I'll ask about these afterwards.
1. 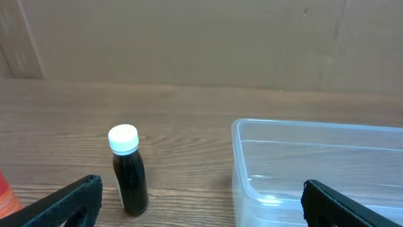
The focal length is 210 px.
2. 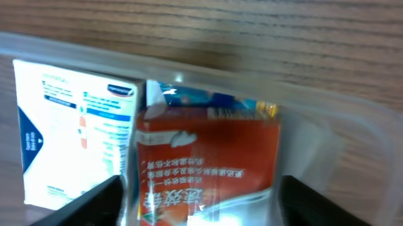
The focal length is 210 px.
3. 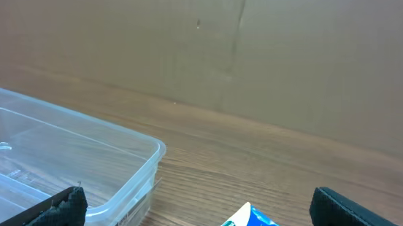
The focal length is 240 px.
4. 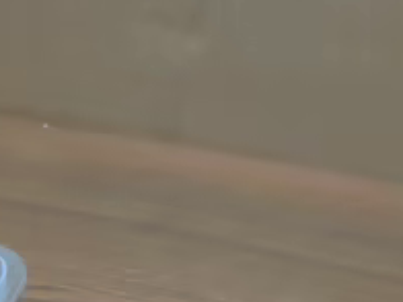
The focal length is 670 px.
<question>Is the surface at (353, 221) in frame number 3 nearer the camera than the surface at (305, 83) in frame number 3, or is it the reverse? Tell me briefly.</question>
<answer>The surface at (353, 221) in frame number 3 is closer.</answer>
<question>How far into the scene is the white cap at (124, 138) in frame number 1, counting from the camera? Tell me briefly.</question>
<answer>0.215 m from the camera.</answer>
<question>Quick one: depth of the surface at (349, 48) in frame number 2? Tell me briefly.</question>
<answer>Approximately 0.143 m.</answer>
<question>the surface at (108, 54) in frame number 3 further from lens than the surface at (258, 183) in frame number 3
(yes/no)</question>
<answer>yes</answer>
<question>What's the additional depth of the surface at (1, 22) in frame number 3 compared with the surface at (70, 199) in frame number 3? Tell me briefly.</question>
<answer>Looks like 0.666 m.</answer>
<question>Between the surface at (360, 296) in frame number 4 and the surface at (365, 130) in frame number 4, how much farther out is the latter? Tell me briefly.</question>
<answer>0.179 m farther.</answer>
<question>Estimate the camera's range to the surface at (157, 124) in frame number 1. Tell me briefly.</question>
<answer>It's about 0.434 m away.</answer>
